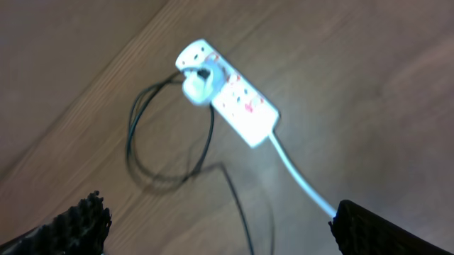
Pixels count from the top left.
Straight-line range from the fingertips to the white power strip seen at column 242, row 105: 27.8 centimeters.
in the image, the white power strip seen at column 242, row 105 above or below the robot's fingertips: Above.
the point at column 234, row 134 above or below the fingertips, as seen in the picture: Above.
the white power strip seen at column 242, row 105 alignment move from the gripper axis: Right by 2.5 centimeters and down by 4.9 centimeters.
